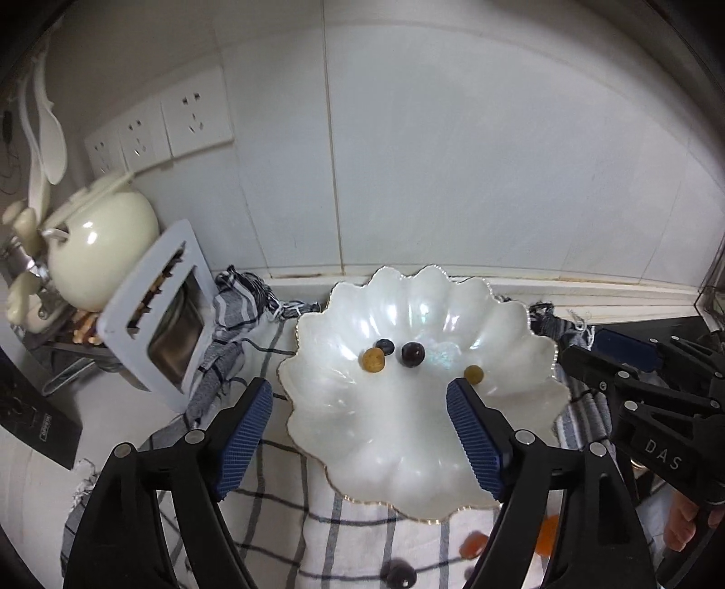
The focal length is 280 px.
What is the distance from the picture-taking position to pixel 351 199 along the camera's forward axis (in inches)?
11.82

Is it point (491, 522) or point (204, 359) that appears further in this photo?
point (204, 359)

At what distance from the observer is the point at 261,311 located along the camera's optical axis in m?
0.36

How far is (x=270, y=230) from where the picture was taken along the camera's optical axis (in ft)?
1.09

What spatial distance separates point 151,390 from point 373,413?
238 mm

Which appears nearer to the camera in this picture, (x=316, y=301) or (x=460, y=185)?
(x=460, y=185)

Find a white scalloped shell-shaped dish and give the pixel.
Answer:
[408, 435]

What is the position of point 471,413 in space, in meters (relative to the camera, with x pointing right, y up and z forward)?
(0.040, -0.038, 0.088)

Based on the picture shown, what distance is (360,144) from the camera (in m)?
0.25

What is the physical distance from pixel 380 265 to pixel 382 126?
0.18 m

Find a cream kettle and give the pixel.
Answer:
(104,249)

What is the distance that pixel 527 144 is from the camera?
231 mm

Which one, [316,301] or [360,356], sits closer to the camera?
[360,356]

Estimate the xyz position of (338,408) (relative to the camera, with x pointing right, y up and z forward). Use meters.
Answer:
(-0.022, -0.103, 0.271)

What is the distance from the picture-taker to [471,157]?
0.25 metres

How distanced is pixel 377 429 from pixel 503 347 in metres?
0.18

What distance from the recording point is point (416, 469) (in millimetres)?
227

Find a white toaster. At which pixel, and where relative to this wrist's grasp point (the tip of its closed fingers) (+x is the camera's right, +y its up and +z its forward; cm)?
(159, 308), offset (-20.9, 3.4, 10.7)

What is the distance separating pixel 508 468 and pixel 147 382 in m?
0.30

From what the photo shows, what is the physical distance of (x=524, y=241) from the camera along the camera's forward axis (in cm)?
32.4
